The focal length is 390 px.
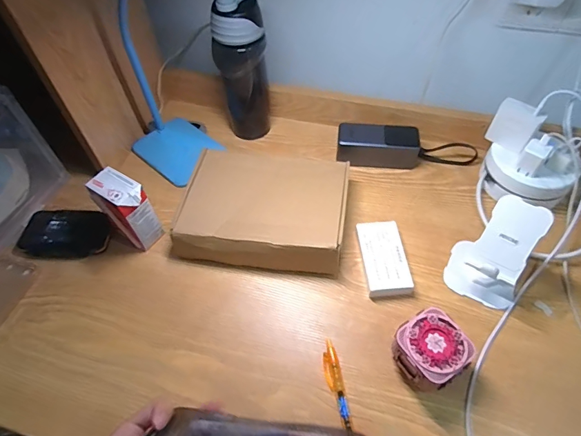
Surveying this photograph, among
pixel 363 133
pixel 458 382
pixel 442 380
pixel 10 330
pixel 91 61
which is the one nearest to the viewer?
pixel 442 380

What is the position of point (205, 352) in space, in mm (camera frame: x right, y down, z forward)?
(-104, 164, 469)

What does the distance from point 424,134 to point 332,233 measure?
0.272 meters

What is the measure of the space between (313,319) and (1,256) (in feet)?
1.475

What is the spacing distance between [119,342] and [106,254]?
0.131m

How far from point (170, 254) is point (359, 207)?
0.940ft

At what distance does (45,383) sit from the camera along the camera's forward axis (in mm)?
458

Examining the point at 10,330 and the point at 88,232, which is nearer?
the point at 10,330

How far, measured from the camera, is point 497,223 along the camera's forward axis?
44.8 centimetres

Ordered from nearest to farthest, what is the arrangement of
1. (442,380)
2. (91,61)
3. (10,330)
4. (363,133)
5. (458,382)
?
(442,380) → (458,382) → (10,330) → (91,61) → (363,133)

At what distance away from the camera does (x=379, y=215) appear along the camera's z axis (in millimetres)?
582

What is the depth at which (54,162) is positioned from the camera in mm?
598

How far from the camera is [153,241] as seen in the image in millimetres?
551

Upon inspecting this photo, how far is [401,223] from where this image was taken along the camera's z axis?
57.2 centimetres

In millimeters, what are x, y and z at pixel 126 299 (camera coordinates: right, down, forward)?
(-217, 108, 511)

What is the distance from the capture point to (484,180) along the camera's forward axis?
1.952 ft

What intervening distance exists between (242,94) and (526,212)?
44.6 centimetres

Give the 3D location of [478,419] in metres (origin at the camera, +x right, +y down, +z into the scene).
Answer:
(0.206, 0.221, 0.422)

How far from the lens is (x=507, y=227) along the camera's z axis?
44.4 centimetres

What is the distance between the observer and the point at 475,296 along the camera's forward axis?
49.6 cm

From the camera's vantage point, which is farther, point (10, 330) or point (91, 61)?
point (91, 61)

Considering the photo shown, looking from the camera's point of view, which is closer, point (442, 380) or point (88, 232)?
point (442, 380)

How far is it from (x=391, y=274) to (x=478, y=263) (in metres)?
0.103
